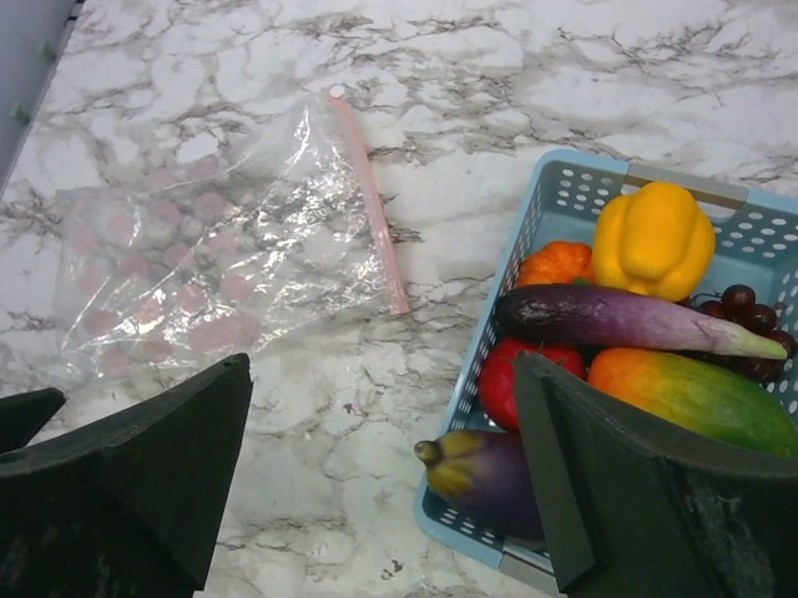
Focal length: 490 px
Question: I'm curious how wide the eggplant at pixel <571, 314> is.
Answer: roughly 3.3 cm

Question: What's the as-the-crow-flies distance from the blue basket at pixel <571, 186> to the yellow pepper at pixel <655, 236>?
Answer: About 9.5 cm, straight-line.

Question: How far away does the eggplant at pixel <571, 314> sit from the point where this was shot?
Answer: Estimated at 32.3 cm.

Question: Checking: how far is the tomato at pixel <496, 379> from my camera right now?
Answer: Roughly 35.4 cm from the viewpoint.

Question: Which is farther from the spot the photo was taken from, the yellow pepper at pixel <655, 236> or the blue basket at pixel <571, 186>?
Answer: That would be the blue basket.

